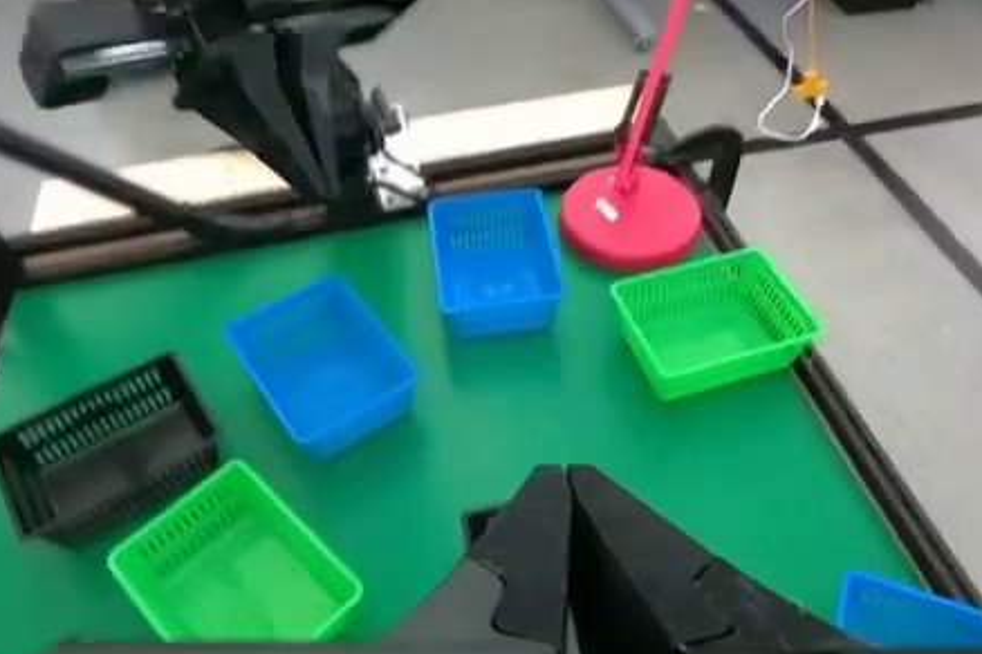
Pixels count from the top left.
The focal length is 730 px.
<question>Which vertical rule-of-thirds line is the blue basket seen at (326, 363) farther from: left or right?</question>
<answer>right</answer>
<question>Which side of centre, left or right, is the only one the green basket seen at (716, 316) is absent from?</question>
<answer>left</answer>
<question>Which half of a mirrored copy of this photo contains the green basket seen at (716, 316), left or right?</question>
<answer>left</answer>
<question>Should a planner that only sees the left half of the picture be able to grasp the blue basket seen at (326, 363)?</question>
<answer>yes</answer>
